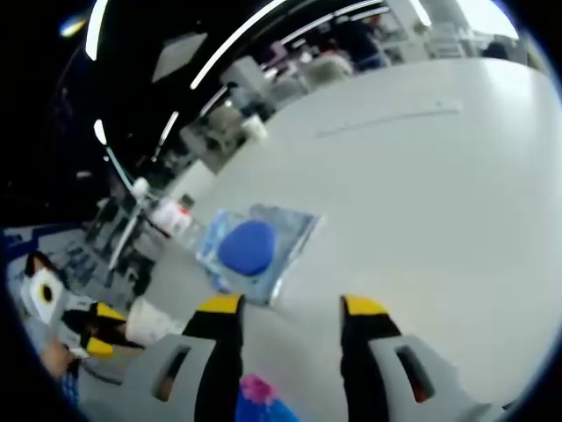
The distance from the camera to point (207, 309) is 8.0 centimetres.
Seen from the camera, point (312, 96) lies at a depth of 73.3 centimetres.
The z-distance from the camera to point (398, 220) is 14.8 centimetres.
